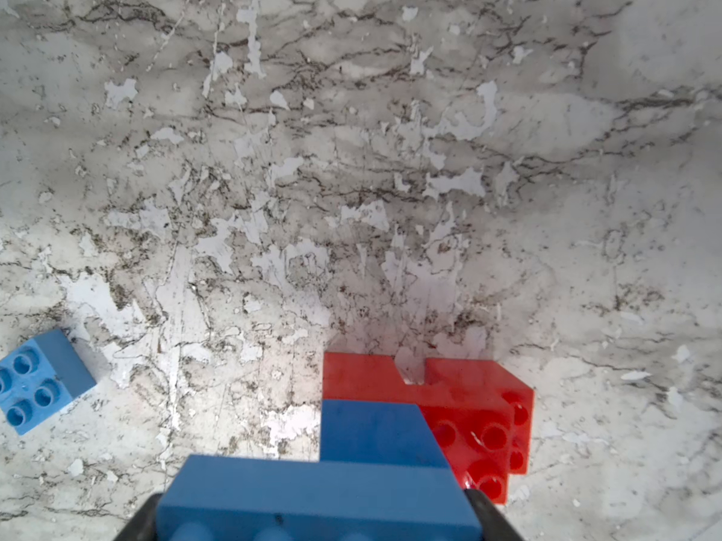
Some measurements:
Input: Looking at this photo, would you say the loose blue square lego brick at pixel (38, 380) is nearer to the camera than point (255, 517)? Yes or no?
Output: no
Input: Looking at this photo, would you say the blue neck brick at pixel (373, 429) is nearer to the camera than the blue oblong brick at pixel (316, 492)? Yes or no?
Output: no
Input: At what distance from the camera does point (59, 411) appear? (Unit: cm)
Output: approximately 18.0 cm
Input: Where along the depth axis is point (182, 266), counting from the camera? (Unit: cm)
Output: approximately 17.9 cm
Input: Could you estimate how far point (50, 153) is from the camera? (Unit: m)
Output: approximately 0.171 m
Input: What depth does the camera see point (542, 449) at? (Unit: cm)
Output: approximately 19.9 cm
